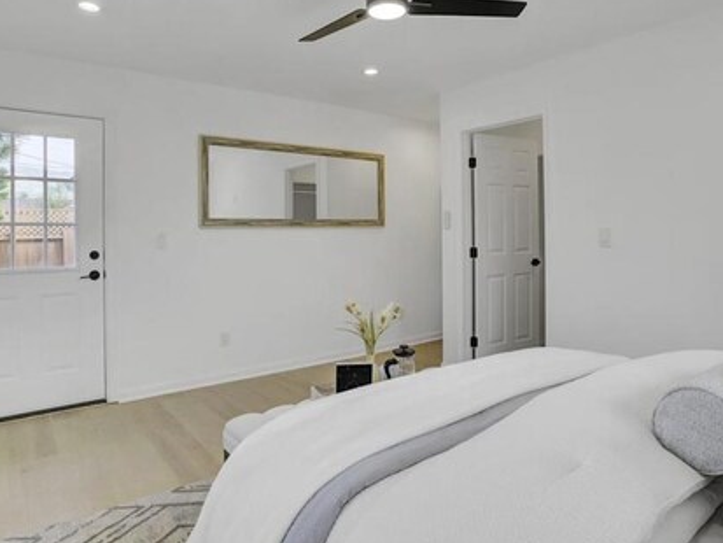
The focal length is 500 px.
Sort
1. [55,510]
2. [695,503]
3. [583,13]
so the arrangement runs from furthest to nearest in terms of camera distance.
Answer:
[583,13], [55,510], [695,503]

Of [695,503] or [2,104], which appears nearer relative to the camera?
[695,503]

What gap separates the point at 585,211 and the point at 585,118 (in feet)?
1.98

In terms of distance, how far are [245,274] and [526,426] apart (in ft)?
11.0

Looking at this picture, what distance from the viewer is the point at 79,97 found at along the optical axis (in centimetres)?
332

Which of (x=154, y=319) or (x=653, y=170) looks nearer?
(x=653, y=170)

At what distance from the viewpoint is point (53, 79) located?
127 inches

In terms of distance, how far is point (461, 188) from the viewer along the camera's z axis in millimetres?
4056

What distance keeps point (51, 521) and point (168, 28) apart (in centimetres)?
251

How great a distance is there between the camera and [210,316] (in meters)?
3.99

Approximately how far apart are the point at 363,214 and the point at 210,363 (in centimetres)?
192

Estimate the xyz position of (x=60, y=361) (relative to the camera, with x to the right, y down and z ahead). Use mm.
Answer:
(-2009, 593, 3391)

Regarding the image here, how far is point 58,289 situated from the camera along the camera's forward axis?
11.0 ft

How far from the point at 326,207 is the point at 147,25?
7.06 feet

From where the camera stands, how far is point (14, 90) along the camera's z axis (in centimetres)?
311

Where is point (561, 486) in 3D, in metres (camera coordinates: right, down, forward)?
(0.33, 0.35, 0.85)

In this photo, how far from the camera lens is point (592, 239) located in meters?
3.26

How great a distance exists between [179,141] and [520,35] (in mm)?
2508

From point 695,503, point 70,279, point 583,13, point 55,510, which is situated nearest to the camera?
point 695,503

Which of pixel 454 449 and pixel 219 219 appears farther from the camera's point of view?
pixel 219 219

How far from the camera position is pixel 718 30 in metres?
2.61

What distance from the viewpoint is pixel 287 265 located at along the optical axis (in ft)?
14.4

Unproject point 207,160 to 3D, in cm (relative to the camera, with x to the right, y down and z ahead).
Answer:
(-120, -87, 385)
